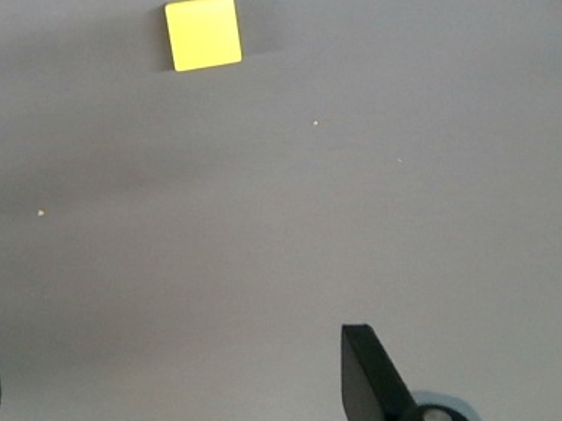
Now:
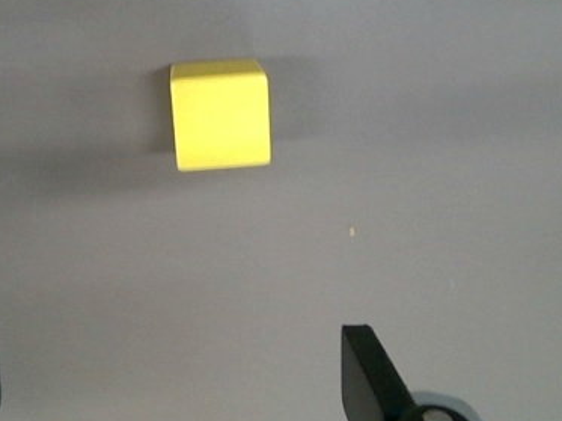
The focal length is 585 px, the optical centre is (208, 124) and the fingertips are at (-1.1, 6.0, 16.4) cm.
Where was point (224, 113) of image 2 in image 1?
[205, 27]
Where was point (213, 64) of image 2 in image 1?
out of view
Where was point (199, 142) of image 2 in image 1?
[190, 51]
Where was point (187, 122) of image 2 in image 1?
[179, 36]
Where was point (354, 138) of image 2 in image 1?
[308, 47]
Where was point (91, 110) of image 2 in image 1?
[111, 40]
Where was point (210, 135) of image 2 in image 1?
[196, 42]
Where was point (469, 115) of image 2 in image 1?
[396, 24]
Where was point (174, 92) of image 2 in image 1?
[168, 12]
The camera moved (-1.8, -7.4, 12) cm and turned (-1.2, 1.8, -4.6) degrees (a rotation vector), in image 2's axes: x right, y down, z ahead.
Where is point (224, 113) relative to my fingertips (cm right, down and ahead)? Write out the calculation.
Match in image 1: (205, 27)
Lens distortion: small
Corrected for the turn = (205, 27) rotated by (1.2, -1.8, 4.6) degrees = (195, 14)
Parallax in y = 14 - 113 = -99 px
Pixels from centre = 14 - 124 = -110 px
Depth = (focal length * move down - pixels from centre * move ahead) / parallax = (585 * (-7.4) - (-110) * 12) / (-99) = (-4329 - (-1320)) / (-99) = -3009 / (-99) = 30.4 cm
Right of the camera = (x - centre x) * depth / focal length = (224 - 208) * 30.4 / 585 = 0.8 cm
Down from the camera = (y - centre y) * depth / focal length = (113 - 124) * 30.4 / 585 = -0.6 cm
Offset = (right, down, depth) - fingertips = (0.8, -0.6, 30.4) - (-1.1, 6.0, 16.4) = (1.9, -6.6, 14.0) cm
Would the fingertips close on that exact spot? no
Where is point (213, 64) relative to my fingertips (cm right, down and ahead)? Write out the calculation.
Match in image 1: out of view, so can't triangulate
Depth by eye ~ 32.9 cm
Right of the camera = (x - centre x) * depth / focal length = (213 - 208) * 32.9 / 585 = 0.3 cm
Down from the camera = (y - centre y) * depth / focal length = (64 - 124) * 32.9 / 585 = -3.4 cm
Offset = (right, down, depth) - fingertips = (0.3, -3.4, 32.9) - (-1.1, 6.0, 16.4) = (1.4, -9.4, 16.5) cm
Would the fingertips close on that exact spot? no
